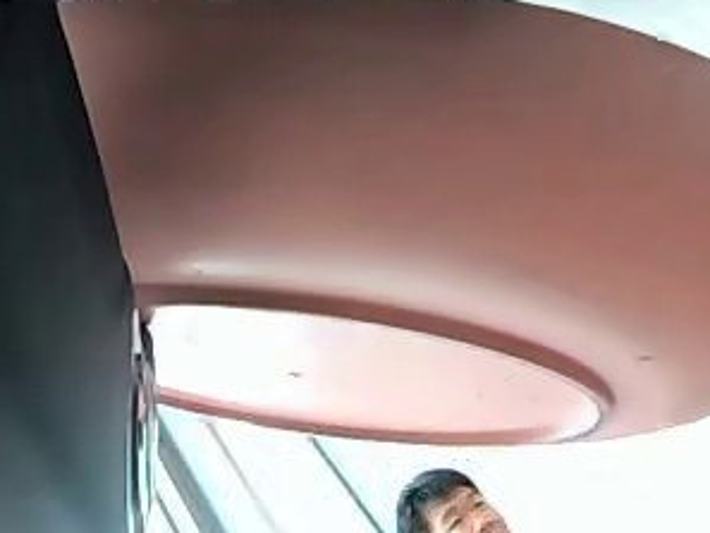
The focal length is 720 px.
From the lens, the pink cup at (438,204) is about 9.7 cm away.
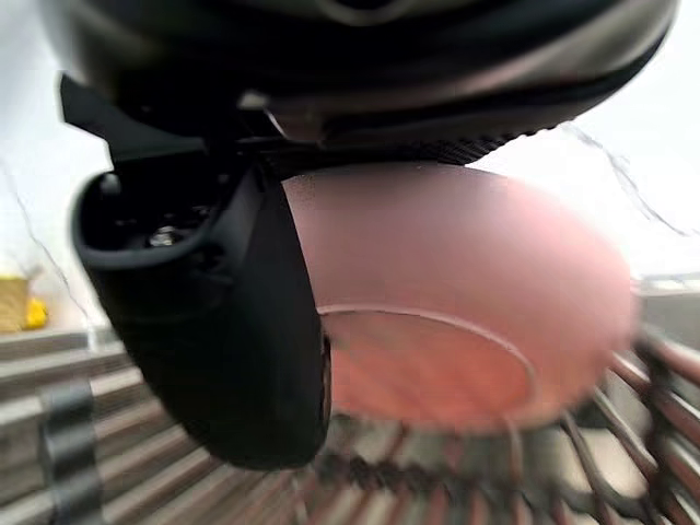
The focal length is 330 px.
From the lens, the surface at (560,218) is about 9.0 cm away.
